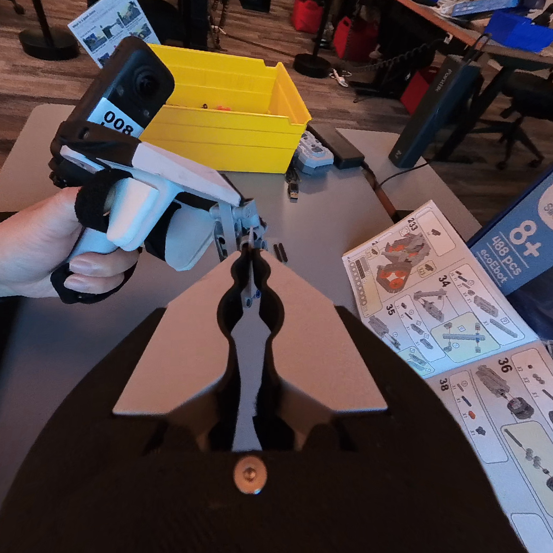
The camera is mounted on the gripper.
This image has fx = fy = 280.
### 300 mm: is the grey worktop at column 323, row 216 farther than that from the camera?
yes

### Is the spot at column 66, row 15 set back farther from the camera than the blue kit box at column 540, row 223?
yes

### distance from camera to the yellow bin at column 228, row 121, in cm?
39.3 cm

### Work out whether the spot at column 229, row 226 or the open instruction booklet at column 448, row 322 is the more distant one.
the open instruction booklet at column 448, row 322

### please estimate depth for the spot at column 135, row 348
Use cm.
7.7 cm

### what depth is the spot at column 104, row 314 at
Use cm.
28.3 cm

